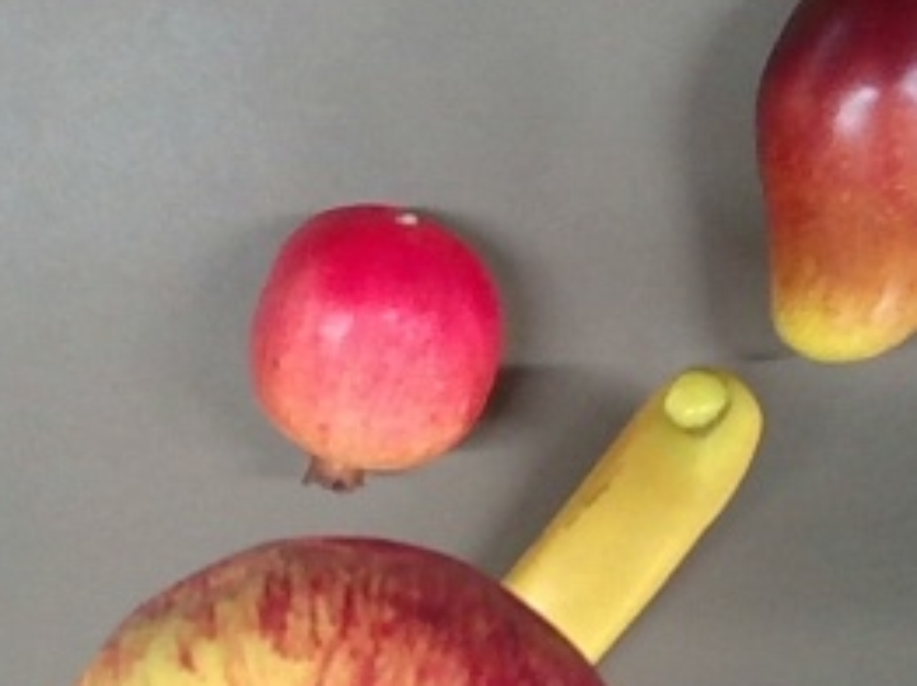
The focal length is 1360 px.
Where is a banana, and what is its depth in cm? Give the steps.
Pixel: (670, 470)
Endpoints: (595, 463), (694, 541)
Apparent span = sqrt((694 - 595)**2 + (541 - 463)**2) = 126 px
Actual span ~ 3.8 cm
Depth = focal length * actual span / apparent span = 1360 * 3.8 / 126 = 41.0 cm
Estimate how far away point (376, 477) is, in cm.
46.0
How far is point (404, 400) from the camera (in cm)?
38.4
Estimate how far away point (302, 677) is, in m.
0.137
